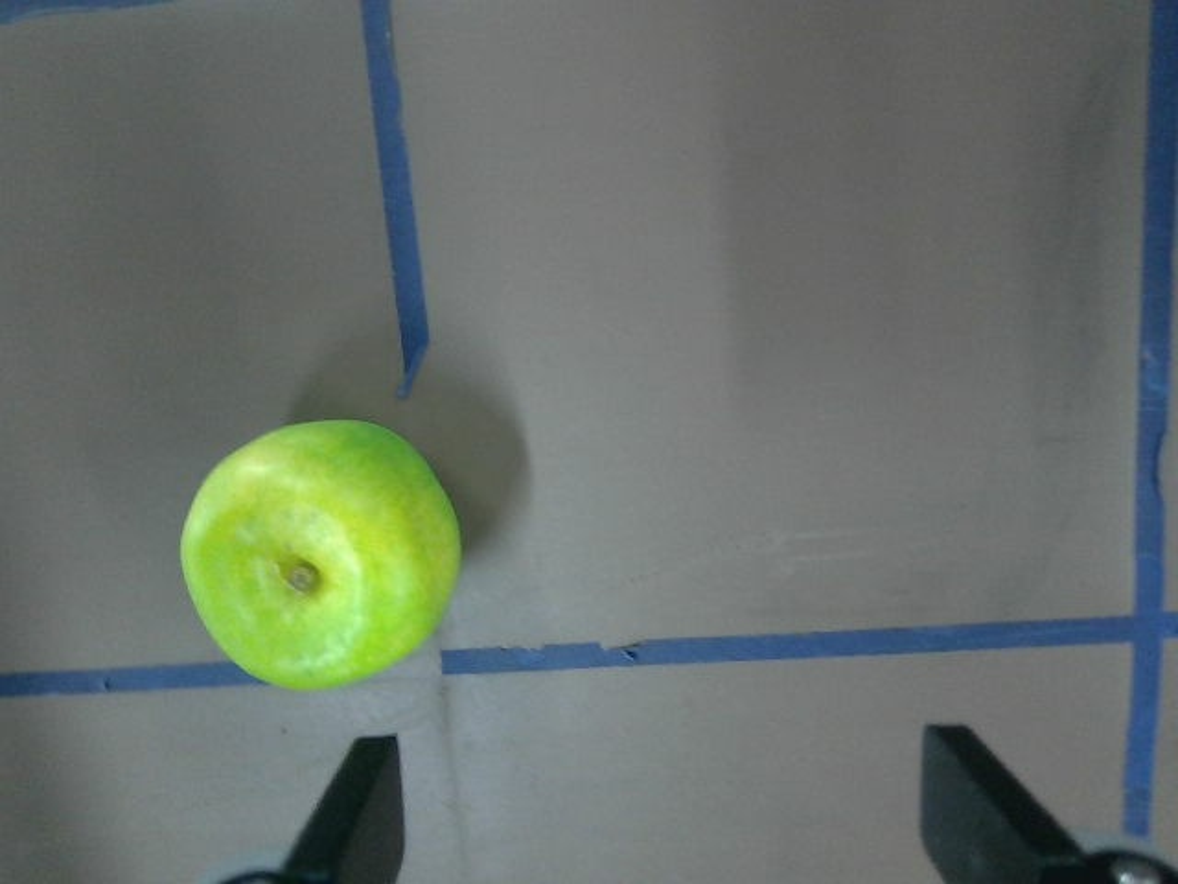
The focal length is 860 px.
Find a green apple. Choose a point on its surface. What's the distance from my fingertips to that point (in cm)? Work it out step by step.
Where the fingertips would meet: at (655, 750), depth ≈ 16.0 cm
Green apple: at (321, 547), depth ≈ 24.2 cm
Forward = object depth − fingertip depth = 24.2 − 16.0 = 8.2 cm
Right of the fingertips ≈ -8.9 cm
Down from the fingertips ≈ -2.8 cm
Straight-line distance = √(forward² + right² + down²) = √(8.2² + (-8.9)² + (-2.8)²) = 12.4 cm
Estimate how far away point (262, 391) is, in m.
0.30
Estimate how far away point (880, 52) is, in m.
0.26
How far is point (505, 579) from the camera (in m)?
0.31
